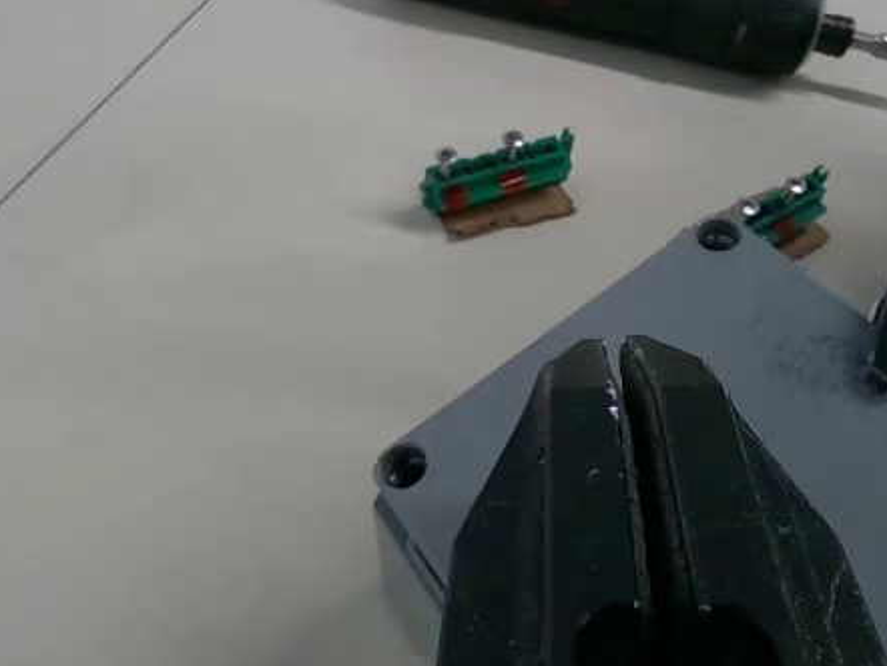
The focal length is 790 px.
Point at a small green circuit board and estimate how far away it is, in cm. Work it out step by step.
Pixel: (472, 181)
Edge pixels: (422, 192), (570, 155)
Apparent size = sqrt((570 - 422)^2 + (192 - 155)^2) = 153 px
Actual size: about 4.6 cm
Depth = focal length * actual size / apparent size = 790 * 4.6 / 153 = 23.8 cm
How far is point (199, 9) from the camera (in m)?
0.29
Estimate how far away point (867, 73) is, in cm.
33.2
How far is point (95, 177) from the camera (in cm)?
22.7
